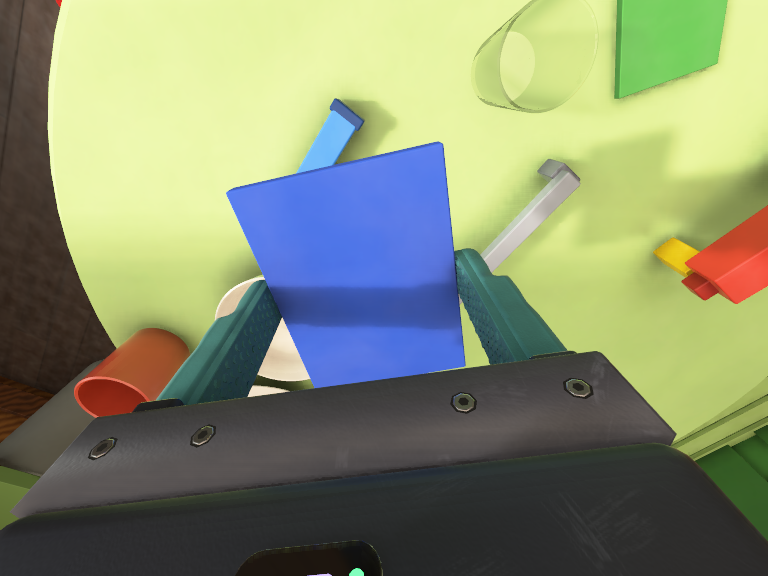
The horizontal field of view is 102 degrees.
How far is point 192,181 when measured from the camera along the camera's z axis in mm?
336

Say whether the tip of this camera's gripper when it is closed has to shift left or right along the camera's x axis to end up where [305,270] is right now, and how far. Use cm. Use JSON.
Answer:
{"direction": "left", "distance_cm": 2.6}

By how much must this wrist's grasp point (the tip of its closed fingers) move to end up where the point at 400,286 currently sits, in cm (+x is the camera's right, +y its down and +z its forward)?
(1.7, 0.2, -0.8)

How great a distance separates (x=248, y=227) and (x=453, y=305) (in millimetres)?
98

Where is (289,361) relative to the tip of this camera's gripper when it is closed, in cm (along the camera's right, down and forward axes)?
(-12.0, 10.3, 27.3)

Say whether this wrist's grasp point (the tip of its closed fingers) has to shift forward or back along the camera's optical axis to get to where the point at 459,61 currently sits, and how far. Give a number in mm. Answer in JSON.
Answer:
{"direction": "forward", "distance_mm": 136}

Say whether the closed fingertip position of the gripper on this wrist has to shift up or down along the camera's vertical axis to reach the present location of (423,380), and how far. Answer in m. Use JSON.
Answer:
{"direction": "down", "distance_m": 0.022}

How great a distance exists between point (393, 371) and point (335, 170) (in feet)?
0.354

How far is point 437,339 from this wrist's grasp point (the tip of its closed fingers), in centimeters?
4.8

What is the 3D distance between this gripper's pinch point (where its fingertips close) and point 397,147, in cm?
22.4

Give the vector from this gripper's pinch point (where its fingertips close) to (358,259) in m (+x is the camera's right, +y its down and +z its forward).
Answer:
(-0.002, -0.010, -0.015)

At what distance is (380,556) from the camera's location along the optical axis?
0.039 meters

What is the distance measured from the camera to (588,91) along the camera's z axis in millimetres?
302

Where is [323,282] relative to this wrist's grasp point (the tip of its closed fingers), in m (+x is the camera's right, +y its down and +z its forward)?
(-0.019, 0.000, -0.010)

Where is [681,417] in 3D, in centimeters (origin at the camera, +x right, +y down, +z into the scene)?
(52.6, 22.9, 55.1)

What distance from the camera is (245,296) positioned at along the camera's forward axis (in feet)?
0.447

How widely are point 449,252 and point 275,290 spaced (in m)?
0.081

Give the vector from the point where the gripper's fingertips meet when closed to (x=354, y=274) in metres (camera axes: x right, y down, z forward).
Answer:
(-0.004, -0.003, -0.011)

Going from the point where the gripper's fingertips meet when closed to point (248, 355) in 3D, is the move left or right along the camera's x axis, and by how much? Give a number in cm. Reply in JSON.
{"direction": "left", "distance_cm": 4.2}

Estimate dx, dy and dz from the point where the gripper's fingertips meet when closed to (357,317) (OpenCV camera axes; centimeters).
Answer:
(-0.4, 1.7, 0.1)
